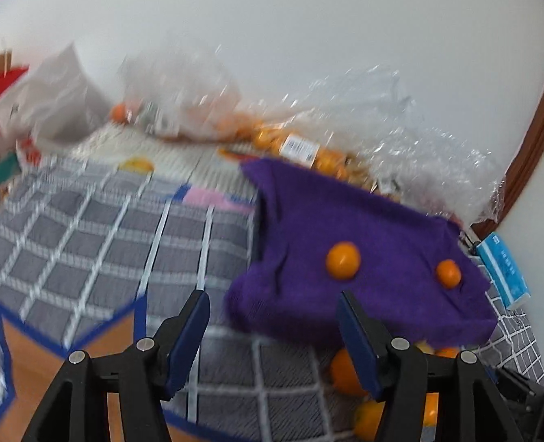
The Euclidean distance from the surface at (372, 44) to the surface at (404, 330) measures 46.8 cm.
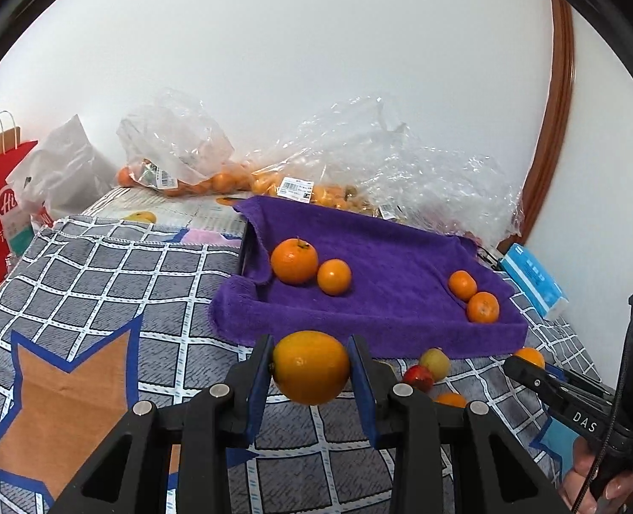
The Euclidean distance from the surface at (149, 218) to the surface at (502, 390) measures 44.5 cm.
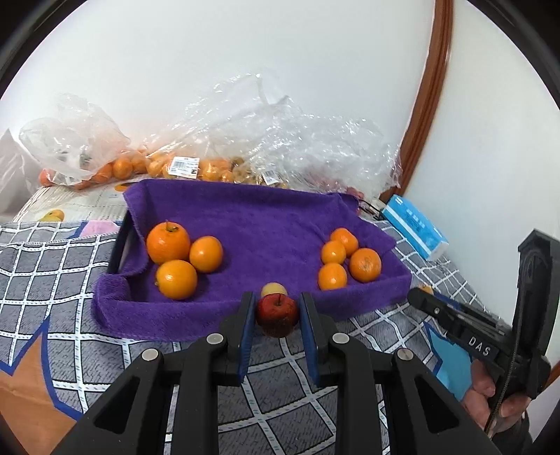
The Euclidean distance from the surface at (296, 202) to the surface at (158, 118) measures 33.6 cm.
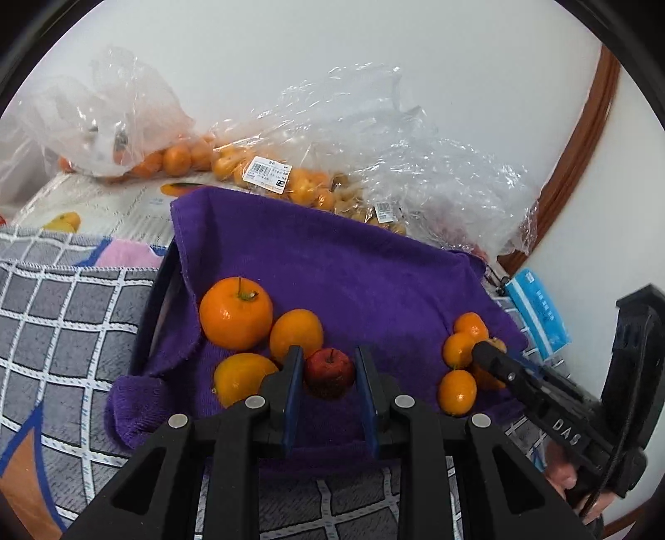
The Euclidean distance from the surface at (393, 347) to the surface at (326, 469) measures 12.0 cm.
